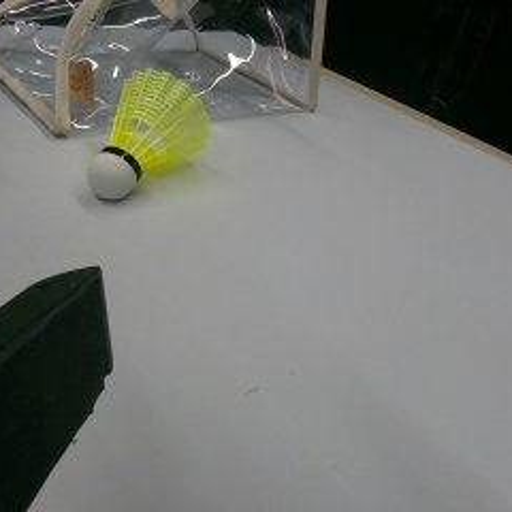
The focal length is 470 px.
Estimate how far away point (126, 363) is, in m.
0.181
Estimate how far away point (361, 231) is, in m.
0.297
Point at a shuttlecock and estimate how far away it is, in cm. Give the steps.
Location: (146, 133)
Edge pixels: (114, 127), (187, 158)
Size in pixels = √((187 - 114)² + (158 - 127)²) = 79 px
Real size ≈ 4.7 cm
Depth = focal length × real size / size in pixels = 470 × 4.7 / 79 = 28.0 cm
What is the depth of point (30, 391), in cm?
6.2
